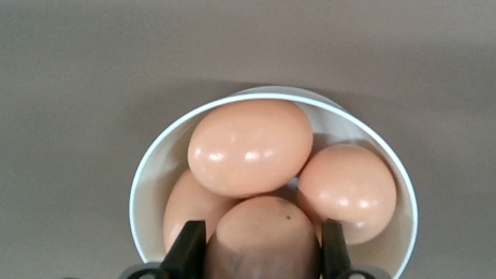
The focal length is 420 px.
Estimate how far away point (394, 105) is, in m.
0.194
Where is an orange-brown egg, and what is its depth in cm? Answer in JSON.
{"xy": [348, 188], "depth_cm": 16.5}
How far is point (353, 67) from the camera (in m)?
0.190
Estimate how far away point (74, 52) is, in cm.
19.4
